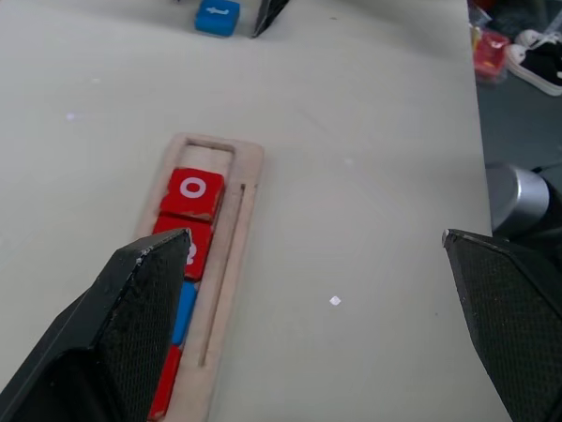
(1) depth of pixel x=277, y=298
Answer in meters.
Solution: Its depth is about 0.198 meters.
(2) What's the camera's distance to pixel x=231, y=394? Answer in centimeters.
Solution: Looks like 17.4 centimeters.
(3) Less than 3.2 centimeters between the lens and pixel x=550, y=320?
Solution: no
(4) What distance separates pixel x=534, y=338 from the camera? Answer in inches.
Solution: That's 2.5 inches.
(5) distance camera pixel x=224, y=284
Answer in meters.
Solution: Approximately 0.195 meters.
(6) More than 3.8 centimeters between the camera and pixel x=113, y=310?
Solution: yes
